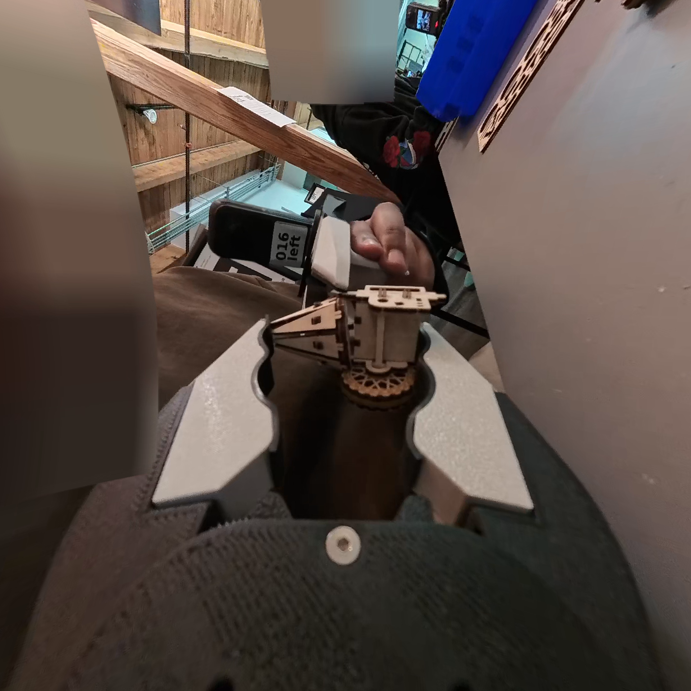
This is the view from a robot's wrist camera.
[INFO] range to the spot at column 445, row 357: 10 cm
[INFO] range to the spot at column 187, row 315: 27 cm
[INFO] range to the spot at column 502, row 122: 32 cm
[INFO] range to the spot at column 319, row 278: 14 cm
